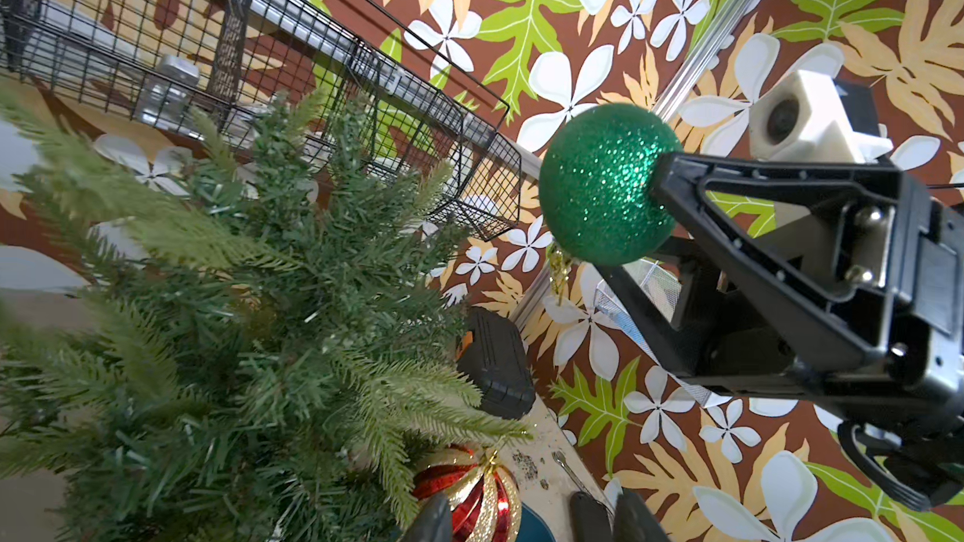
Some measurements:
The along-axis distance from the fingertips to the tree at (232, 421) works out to 87 mm.
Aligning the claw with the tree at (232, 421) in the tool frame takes 153 mm to the left and 55 mm down.
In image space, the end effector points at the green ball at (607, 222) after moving up.
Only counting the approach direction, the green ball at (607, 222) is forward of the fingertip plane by 69 mm.
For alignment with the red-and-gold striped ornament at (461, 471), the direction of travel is left.
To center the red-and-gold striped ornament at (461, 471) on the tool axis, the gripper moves 44 mm to the left and 106 mm down.
